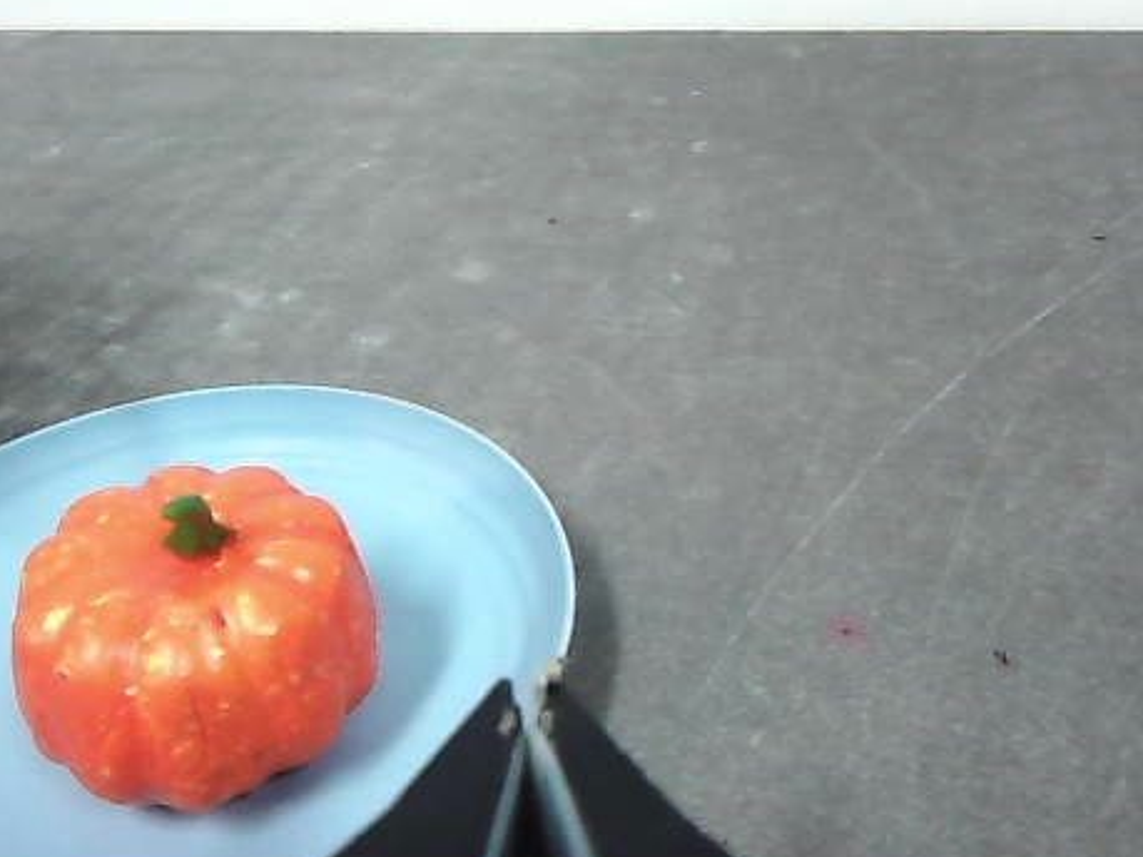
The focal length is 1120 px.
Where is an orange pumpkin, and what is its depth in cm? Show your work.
Position in the image: (195, 614)
Edge pixels: (13, 637), (374, 637)
Apparent span = 374 - 13 = 361 px
Actual span: about 7.5 cm
Depth = focal length * actual span / apparent span = 1120 * 7.5 / 361 = 23.3 cm
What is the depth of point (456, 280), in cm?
46.0
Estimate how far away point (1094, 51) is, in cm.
62.6
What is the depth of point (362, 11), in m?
0.755
